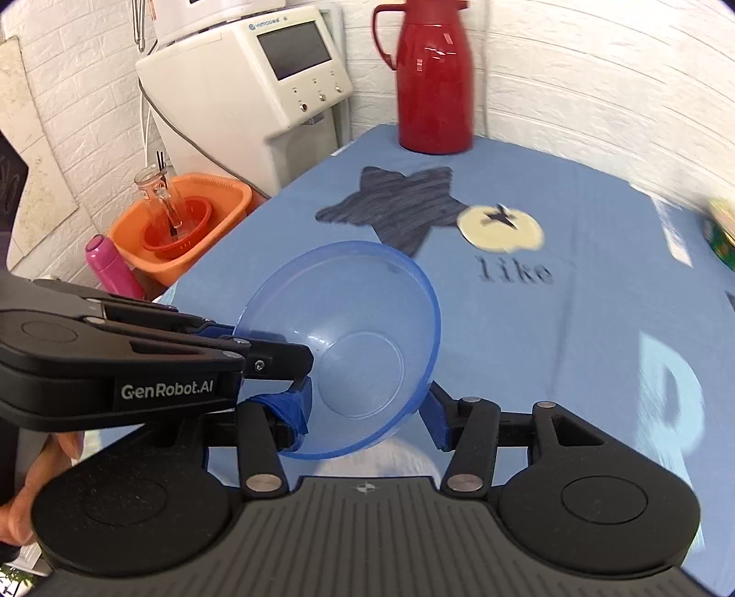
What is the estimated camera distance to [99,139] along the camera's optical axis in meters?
0.59

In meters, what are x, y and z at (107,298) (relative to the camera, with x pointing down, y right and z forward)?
(-0.001, -0.128, 0.132)

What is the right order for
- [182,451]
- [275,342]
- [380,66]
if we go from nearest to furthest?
1. [182,451]
2. [275,342]
3. [380,66]

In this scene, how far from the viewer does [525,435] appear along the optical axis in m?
0.08

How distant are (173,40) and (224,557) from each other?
32.01 inches

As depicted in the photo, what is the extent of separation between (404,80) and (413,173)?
0.559 ft

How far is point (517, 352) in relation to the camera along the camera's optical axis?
0.28 meters

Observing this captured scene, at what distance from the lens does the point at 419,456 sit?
9.11 inches

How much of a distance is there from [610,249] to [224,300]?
470mm

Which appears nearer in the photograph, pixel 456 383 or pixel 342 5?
pixel 456 383

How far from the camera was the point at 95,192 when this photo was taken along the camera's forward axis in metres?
0.65

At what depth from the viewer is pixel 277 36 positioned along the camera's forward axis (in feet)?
1.47

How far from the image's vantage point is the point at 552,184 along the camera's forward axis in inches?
18.04

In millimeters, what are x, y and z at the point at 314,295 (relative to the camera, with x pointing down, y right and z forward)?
(-2, -26, 166)

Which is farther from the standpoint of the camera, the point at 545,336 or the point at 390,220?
the point at 390,220

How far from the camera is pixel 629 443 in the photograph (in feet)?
0.67

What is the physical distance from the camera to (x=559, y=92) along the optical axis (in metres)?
0.44

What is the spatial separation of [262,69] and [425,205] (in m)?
0.35

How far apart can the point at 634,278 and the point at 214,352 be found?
0.43m

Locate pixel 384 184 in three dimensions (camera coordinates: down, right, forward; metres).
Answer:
(-0.166, 0.024, 0.475)

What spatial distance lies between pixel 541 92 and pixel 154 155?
0.94 metres

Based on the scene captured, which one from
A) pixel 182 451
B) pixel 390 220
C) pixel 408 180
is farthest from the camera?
pixel 408 180

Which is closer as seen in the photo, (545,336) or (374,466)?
(374,466)
